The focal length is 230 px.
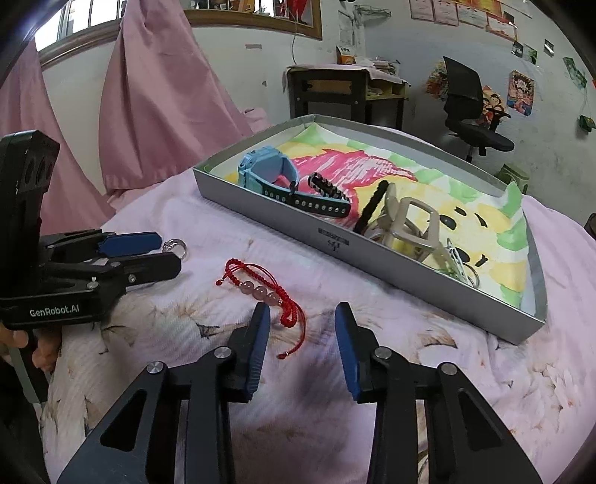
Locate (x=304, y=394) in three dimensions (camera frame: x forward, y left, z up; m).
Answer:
(0.100, -0.002, -0.072)

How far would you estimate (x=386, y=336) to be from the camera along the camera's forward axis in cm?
11.8

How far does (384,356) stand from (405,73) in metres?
2.127

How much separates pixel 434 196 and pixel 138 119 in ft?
1.999

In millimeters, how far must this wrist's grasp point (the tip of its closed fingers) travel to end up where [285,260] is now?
41

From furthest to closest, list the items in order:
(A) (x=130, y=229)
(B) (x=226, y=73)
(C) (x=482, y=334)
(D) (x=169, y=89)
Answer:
(B) (x=226, y=73) → (D) (x=169, y=89) → (A) (x=130, y=229) → (C) (x=482, y=334)

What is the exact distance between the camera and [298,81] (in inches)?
33.75

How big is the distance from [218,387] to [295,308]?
7.2 centimetres

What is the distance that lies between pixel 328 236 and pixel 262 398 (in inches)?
4.28

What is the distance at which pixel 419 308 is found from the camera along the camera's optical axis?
0.441 ft

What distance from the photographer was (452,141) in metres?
1.470

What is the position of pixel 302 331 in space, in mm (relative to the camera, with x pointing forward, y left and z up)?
(121, -1, -44)

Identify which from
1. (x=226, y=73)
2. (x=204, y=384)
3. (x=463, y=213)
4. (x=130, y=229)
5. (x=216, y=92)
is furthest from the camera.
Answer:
(x=226, y=73)

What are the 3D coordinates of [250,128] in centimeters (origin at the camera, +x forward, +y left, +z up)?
(66.1, 16.1, 40.3)

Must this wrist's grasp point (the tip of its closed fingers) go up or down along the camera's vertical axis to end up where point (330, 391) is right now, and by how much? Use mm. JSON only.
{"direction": "down", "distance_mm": 36}

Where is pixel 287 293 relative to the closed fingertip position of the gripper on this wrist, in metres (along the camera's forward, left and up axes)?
(0.007, 0.008, 0.011)

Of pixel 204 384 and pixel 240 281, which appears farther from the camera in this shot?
pixel 240 281

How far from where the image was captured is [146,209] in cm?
20.3

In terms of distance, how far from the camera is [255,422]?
8.3 centimetres

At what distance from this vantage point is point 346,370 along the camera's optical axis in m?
0.082

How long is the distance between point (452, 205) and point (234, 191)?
9.31 inches

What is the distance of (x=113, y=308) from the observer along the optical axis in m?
0.096

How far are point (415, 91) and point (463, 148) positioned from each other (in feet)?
2.069

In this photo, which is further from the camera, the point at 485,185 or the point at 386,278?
the point at 485,185

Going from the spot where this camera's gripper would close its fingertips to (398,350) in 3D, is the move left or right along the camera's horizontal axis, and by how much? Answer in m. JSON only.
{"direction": "right", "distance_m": 0.055}

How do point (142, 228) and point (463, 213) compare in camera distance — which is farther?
point (463, 213)

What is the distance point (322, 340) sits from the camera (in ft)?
0.383
